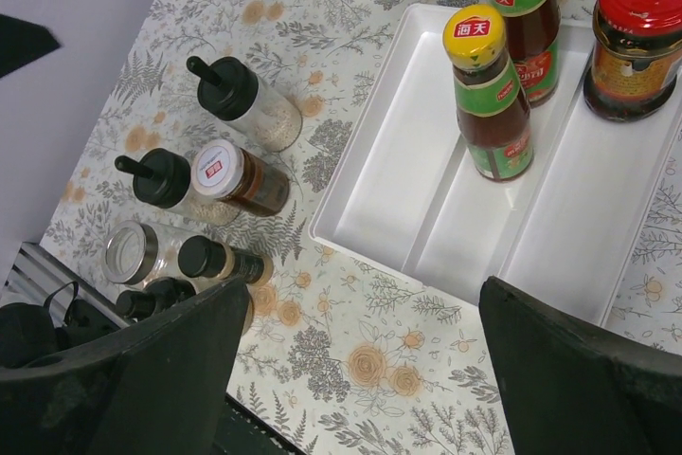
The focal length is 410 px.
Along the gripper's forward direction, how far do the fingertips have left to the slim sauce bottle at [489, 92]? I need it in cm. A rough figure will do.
Approximately 15 cm.
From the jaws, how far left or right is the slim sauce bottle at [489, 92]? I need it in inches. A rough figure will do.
Right: 3 in.
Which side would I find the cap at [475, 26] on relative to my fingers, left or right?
Right.
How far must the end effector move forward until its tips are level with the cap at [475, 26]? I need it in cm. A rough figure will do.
Approximately 14 cm.
